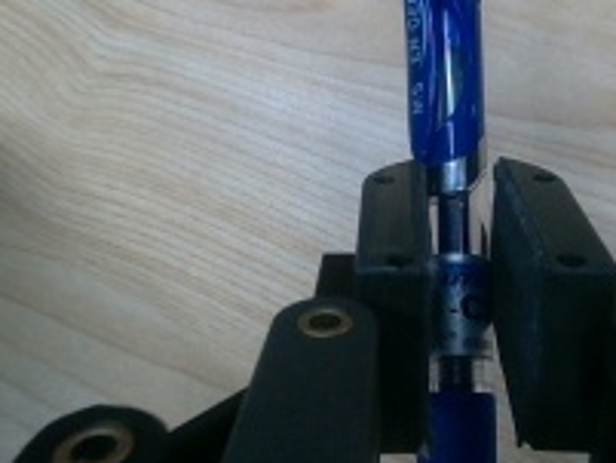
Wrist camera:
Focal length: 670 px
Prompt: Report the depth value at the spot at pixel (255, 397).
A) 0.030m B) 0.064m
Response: B)

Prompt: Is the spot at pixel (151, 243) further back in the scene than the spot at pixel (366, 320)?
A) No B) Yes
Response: B)

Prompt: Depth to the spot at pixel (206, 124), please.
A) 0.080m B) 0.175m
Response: B)

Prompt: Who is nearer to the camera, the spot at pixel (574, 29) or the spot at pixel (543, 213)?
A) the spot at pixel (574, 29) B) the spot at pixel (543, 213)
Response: B)

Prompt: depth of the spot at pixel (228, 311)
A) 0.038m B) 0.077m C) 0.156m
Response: C)

